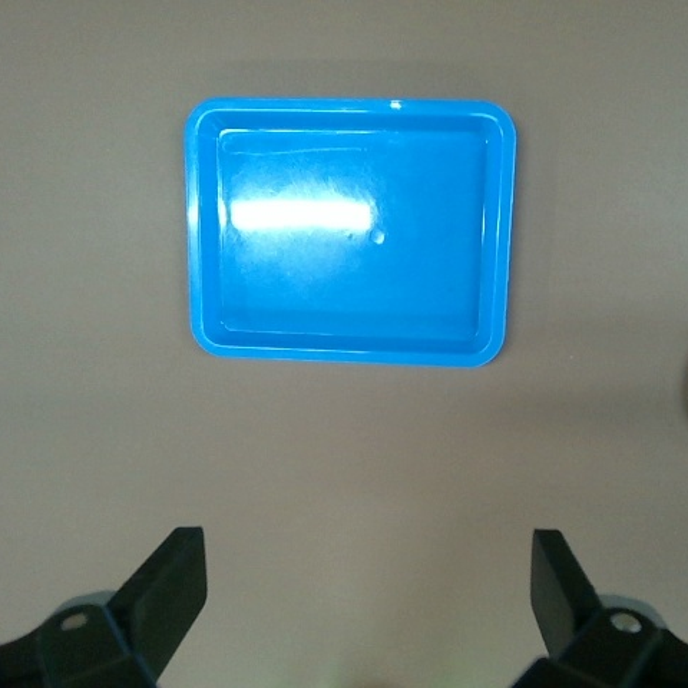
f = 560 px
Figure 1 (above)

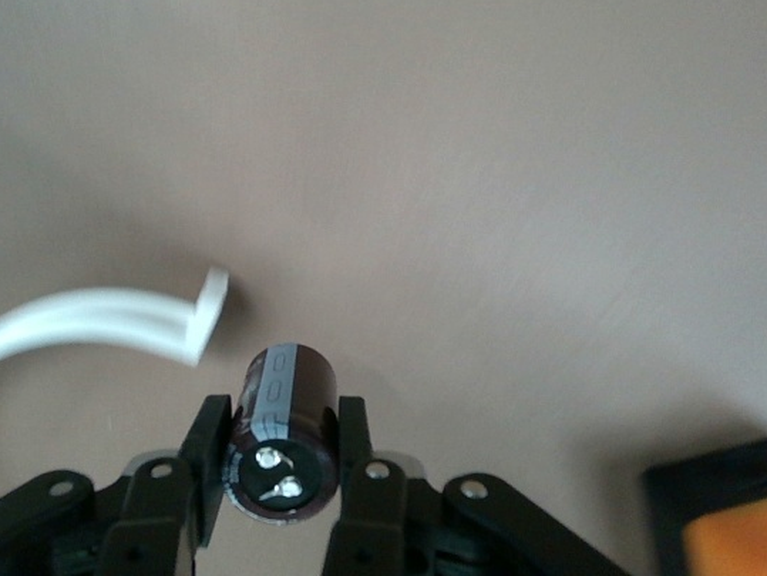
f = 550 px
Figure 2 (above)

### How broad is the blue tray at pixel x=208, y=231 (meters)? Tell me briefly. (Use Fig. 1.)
roughly 0.333m

